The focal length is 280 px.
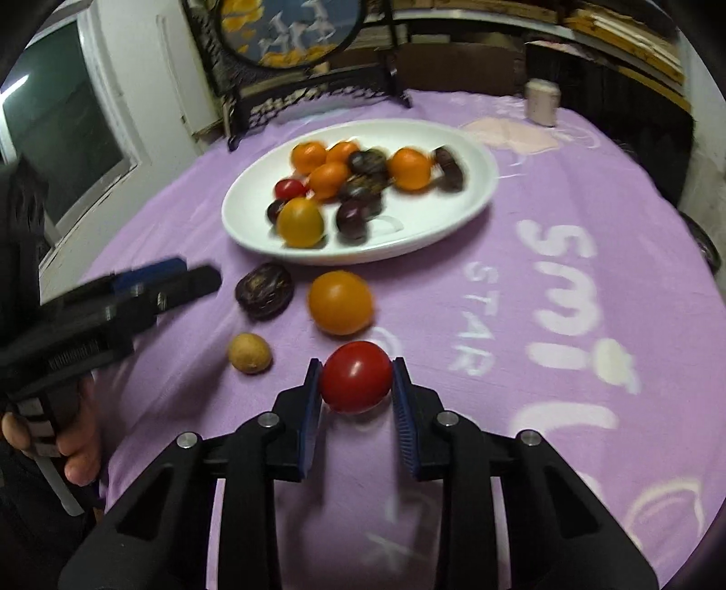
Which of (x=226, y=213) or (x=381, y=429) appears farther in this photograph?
(x=226, y=213)

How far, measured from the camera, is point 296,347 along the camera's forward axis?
0.164 m

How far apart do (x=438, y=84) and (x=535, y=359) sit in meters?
1.214

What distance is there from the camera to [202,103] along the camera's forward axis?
107.9 centimetres

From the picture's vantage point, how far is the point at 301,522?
0.323 ft

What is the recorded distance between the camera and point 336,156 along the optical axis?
0.258 m

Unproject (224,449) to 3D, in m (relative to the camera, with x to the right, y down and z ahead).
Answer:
(-0.040, 0.046, 0.067)

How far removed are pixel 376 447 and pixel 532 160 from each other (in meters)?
0.351

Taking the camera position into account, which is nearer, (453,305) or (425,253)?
(453,305)

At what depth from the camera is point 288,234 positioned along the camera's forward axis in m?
0.191

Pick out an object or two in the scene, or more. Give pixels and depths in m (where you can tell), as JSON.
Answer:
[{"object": "white oval plate", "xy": [472, 199]}, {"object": "small tan fruit", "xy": [249, 353], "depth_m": 0.144}, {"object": "counter", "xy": [590, 204], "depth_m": 0.203}, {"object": "small pale jar", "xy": [541, 102], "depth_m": 0.331}, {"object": "dark wrinkled fruit", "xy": [264, 290], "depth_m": 0.172}, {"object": "red tomato", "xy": [356, 377], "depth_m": 0.104}]

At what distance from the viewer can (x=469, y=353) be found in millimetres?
145

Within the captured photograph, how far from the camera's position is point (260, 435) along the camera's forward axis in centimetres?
6.8

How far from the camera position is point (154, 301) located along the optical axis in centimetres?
10.0

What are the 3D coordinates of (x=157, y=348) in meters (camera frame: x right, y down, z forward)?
(-0.161, 0.042, 0.178)

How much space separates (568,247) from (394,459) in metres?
0.201

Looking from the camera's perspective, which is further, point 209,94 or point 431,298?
point 209,94

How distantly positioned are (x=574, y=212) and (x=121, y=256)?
55.3 centimetres
